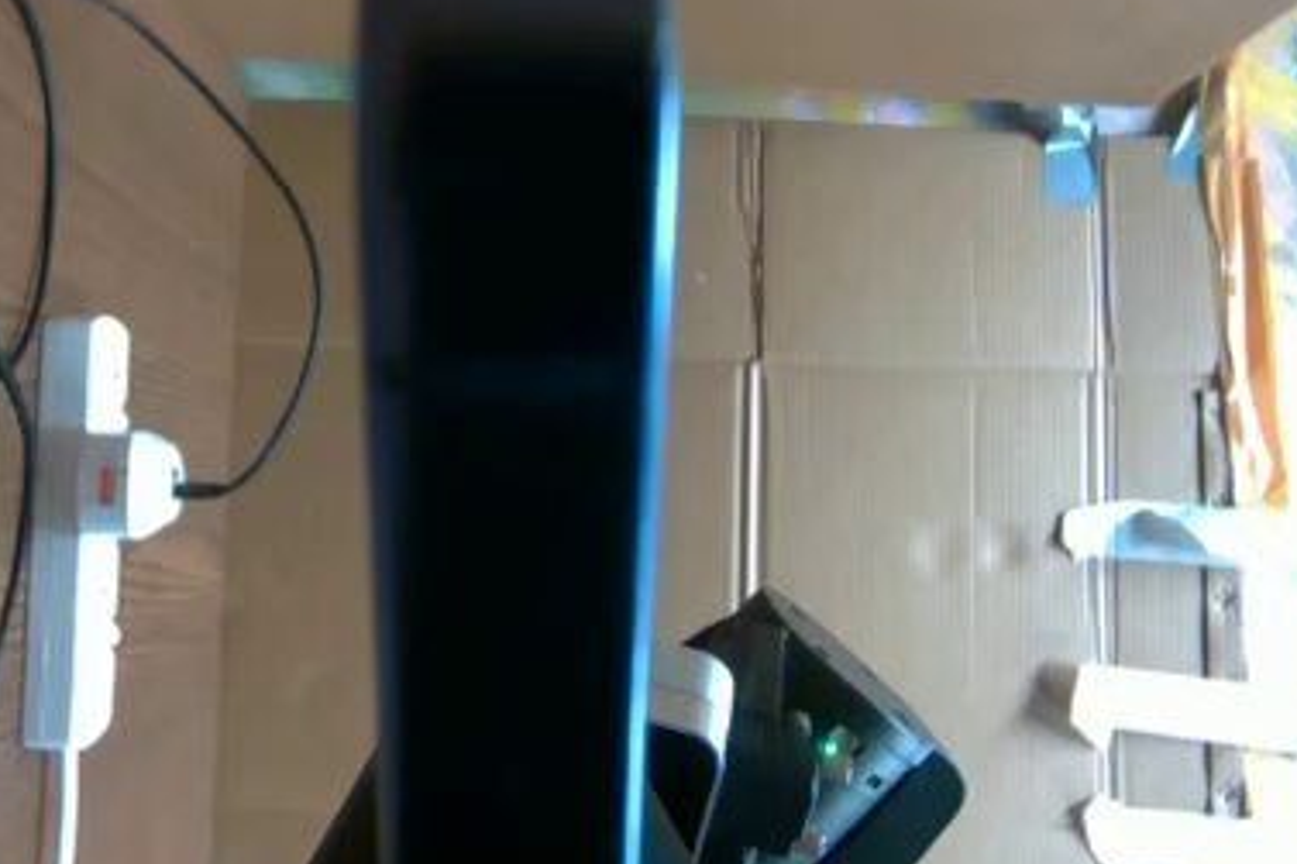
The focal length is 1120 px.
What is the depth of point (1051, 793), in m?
0.926
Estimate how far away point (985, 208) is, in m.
0.968
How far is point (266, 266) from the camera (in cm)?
96.7
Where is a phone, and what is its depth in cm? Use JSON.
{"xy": [517, 335], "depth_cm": 5.1}
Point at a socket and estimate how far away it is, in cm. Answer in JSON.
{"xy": [80, 535], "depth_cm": 52.5}
